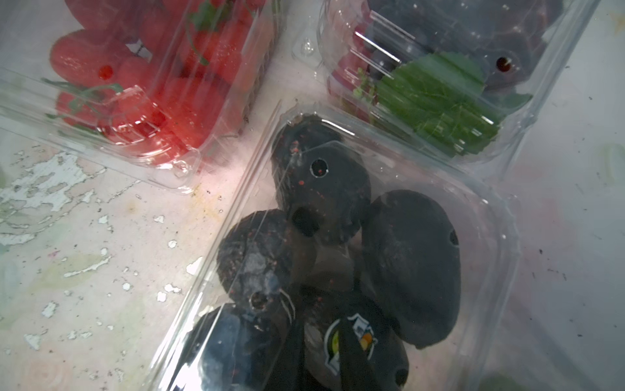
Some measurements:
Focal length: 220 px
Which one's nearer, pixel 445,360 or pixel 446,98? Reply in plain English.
Pixel 446,98.
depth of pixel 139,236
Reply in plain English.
Approximately 19.3 centimeters.
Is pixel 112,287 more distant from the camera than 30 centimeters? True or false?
false
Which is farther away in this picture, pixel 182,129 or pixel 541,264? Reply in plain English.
The more distant is pixel 541,264.
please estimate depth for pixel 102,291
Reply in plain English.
The camera is 18.7 centimeters from pixel 102,291.
